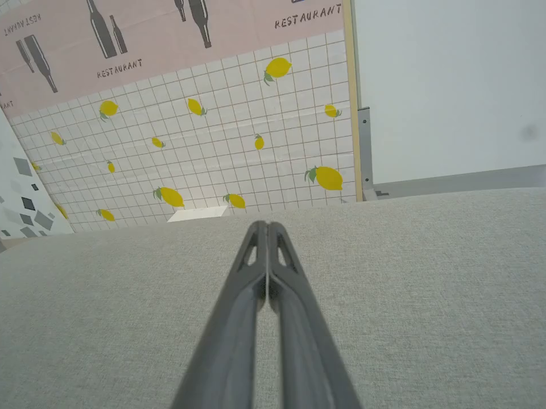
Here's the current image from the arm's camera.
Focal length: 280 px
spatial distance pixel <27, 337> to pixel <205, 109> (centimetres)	73.6
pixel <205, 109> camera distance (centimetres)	87.0
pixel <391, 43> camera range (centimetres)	86.3
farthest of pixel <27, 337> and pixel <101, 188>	pixel <101, 188>
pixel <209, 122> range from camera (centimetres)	88.6
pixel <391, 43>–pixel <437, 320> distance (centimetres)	89.0
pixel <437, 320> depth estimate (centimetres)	22.8
